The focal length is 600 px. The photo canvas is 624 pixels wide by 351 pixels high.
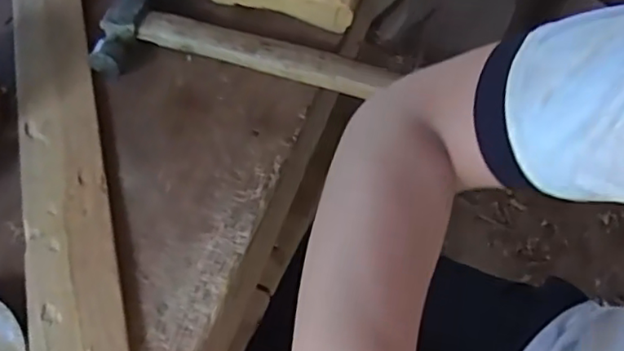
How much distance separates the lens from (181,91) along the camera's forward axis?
1.642 ft

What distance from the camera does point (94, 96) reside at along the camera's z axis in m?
0.486

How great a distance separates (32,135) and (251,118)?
0.575 feet

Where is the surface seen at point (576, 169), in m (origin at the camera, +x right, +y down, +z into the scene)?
(0.129, -0.004, 0.302)

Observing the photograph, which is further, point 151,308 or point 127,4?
point 127,4

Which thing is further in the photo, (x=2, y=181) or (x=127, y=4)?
(x=127, y=4)

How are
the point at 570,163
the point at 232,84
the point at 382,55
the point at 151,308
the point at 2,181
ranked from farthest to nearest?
the point at 382,55
the point at 232,84
the point at 2,181
the point at 151,308
the point at 570,163

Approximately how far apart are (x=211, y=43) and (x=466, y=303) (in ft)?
1.183

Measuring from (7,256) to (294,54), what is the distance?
269mm

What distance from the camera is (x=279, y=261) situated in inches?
21.41

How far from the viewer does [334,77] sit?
48.9 cm

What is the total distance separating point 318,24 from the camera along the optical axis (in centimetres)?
53.5

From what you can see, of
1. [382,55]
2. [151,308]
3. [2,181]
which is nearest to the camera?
[151,308]

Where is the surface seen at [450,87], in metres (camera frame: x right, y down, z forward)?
(0.081, -0.052, 0.356)

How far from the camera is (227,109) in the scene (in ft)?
1.628

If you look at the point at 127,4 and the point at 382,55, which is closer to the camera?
the point at 127,4

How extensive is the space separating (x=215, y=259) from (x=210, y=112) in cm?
13.1

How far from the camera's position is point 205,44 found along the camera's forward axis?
1.653ft

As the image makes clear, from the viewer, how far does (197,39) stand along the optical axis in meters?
0.503

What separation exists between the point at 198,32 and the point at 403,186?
265mm

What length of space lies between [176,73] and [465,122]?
0.899 ft

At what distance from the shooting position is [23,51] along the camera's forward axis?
508 millimetres

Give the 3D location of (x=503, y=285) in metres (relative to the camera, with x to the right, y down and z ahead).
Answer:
(0.194, 0.111, 0.633)
